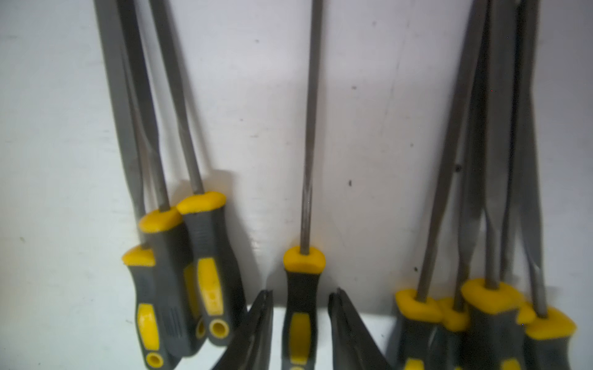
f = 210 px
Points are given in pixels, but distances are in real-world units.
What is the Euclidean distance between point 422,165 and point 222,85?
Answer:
Roughly 0.079 meters in a straight line.
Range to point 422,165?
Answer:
Point 422,165 sits about 0.078 meters away.
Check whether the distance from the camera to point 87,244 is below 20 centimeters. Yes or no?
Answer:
Yes.
